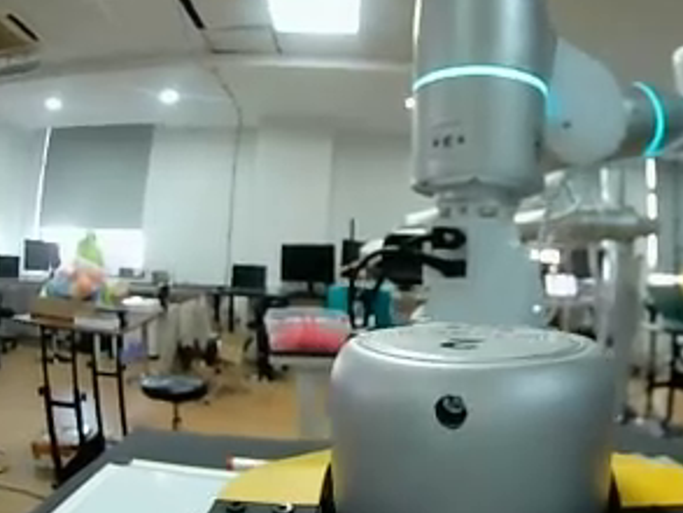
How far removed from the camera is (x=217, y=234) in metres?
4.663

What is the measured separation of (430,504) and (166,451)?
52.4 cm

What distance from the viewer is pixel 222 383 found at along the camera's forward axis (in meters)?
3.793

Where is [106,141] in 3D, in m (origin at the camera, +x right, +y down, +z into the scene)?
(-2.558, -1.152, 4.719)

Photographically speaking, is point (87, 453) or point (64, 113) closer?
point (87, 453)

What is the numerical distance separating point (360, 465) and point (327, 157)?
4.784m

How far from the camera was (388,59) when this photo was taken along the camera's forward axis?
373.5 centimetres

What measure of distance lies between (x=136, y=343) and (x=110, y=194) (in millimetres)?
1522

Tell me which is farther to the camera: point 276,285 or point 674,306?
point 276,285

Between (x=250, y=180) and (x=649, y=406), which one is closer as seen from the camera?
(x=649, y=406)

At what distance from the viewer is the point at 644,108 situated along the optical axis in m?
0.459

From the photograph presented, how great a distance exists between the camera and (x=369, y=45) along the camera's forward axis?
352.7 cm

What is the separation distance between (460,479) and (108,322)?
196.7 cm

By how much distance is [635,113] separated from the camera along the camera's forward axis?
459mm

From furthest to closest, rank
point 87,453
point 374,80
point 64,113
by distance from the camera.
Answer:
1. point 64,113
2. point 374,80
3. point 87,453

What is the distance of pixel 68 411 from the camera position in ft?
8.021

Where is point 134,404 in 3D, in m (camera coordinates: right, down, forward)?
(-1.407, 0.933, 2.944)

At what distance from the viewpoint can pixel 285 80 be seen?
157.59 inches

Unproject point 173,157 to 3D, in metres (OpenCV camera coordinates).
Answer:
(-1.724, -0.952, 4.708)

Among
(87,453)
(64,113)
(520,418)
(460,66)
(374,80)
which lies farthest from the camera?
(64,113)

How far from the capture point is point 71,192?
464.6 centimetres

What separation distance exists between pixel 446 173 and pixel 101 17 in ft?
11.984

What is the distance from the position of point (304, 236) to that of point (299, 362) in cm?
337.9
